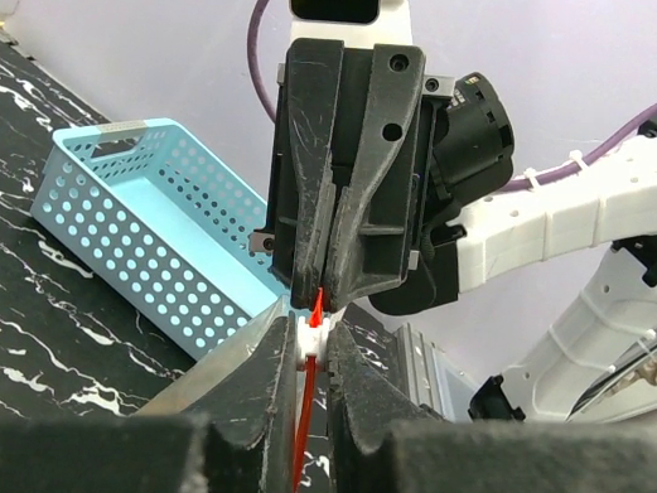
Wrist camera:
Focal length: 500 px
proximity winner the spot at (80,40) vs the spot at (274,269): the spot at (274,269)
depth reading for the spot at (530,339): 83.3 cm
deeper object, the spot at (592,237) vs the spot at (293,100): the spot at (592,237)
nearest pick (the spot at (341,83), the spot at (37,164)): the spot at (341,83)
